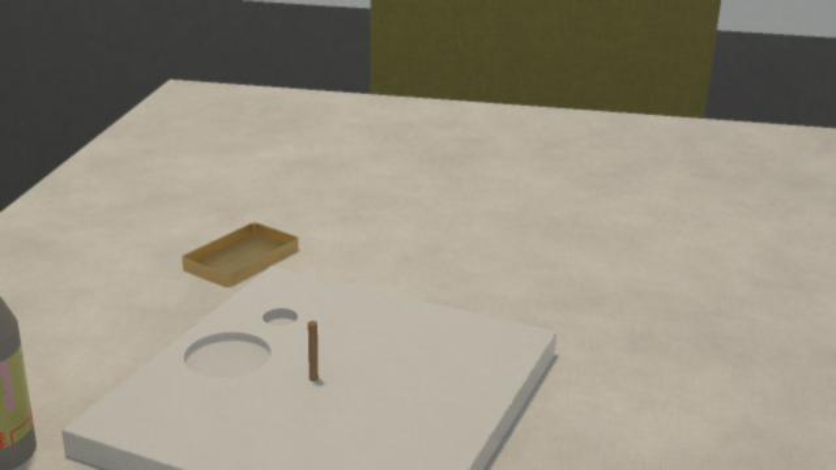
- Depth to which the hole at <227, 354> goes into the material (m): 0.006
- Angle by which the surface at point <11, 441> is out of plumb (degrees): 1
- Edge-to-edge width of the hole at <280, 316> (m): 0.022
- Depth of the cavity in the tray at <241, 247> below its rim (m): 0.008
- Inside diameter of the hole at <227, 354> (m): 0.050
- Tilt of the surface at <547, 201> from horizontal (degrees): 0
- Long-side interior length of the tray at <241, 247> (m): 0.073
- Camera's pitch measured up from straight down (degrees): 65
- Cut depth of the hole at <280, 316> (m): 0.007
